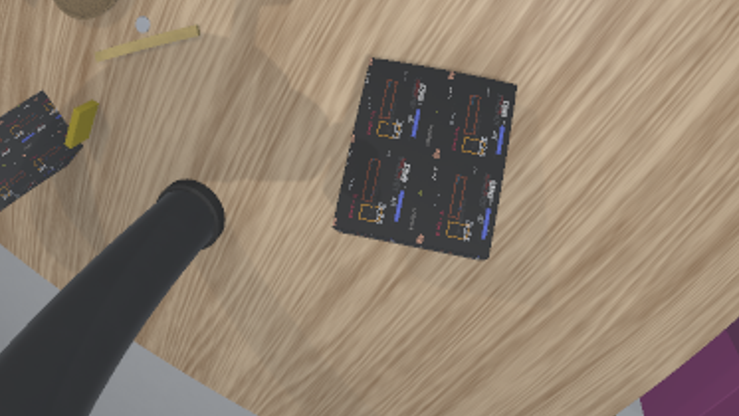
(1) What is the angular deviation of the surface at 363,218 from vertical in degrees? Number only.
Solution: 54
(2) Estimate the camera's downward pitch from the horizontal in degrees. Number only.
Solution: 61
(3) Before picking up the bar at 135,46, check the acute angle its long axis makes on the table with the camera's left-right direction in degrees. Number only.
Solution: 7
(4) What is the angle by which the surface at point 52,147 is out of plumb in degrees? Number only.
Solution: 18
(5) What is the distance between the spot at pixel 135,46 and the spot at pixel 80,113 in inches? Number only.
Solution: 4.1
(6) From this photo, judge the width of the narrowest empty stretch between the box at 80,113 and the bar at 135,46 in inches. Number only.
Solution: 2.0
